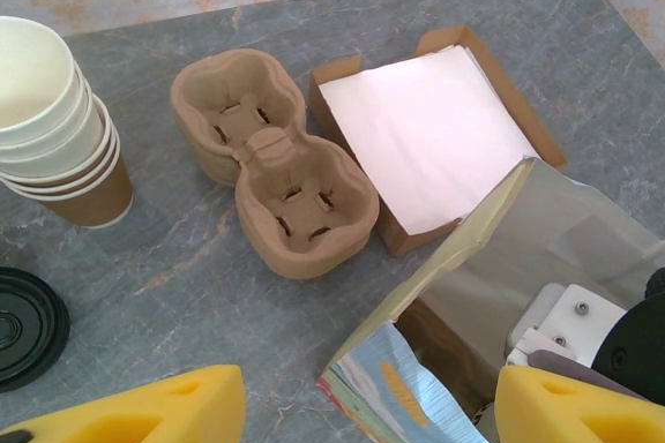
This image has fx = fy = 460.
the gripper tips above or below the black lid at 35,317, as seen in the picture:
below
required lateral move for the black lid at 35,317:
left
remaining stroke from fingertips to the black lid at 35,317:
20.8 cm
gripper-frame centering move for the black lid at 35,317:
left: 26.1 cm and down: 15.1 cm
